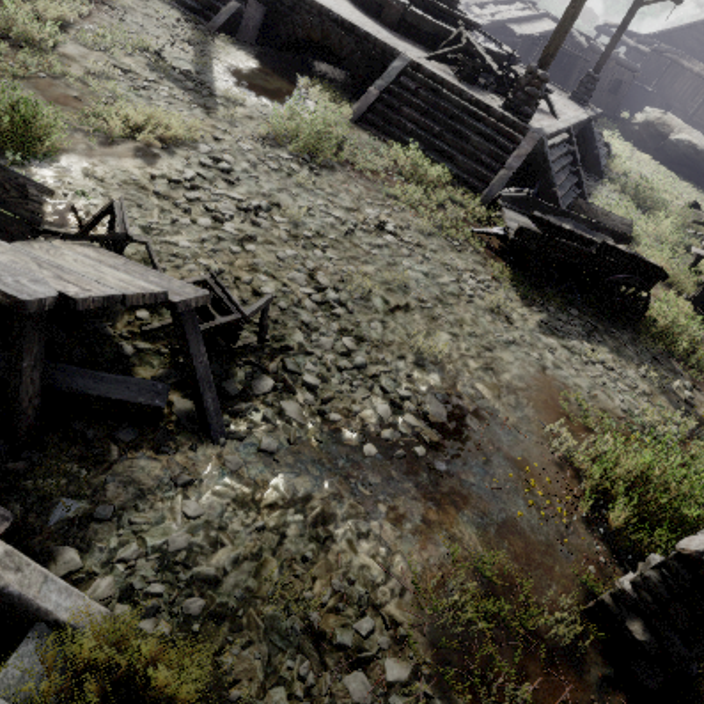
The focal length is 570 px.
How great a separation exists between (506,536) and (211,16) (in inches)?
544

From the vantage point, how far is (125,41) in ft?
35.0

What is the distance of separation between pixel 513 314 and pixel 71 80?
24.9 feet

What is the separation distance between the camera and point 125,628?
3622 millimetres

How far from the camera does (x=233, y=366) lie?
569cm

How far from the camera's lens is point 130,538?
4.22m

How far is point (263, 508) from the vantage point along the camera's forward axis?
4.73 metres

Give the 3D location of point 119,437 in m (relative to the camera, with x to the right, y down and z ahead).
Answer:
(-1.73, 0.60, 4.68)

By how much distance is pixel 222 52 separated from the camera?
12557 mm

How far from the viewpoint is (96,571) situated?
13.1 ft

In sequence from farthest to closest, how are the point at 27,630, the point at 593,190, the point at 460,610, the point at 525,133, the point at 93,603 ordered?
1. the point at 593,190
2. the point at 525,133
3. the point at 460,610
4. the point at 93,603
5. the point at 27,630

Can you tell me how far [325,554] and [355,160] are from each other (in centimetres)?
804

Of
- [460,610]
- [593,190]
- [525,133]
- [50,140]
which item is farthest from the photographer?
[593,190]

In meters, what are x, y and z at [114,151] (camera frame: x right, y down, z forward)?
(-3.14, -2.72, 7.69)

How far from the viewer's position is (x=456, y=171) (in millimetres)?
12162

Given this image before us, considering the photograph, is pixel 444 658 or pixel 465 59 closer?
pixel 444 658

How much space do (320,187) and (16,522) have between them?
22.0 ft

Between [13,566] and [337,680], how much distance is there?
206 cm

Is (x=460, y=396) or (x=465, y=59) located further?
(x=465, y=59)

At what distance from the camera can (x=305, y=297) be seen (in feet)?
22.8

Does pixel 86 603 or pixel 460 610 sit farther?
pixel 460 610

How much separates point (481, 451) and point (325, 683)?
2.83 metres

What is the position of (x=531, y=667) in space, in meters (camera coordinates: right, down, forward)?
(1.40, 2.37, 4.57)
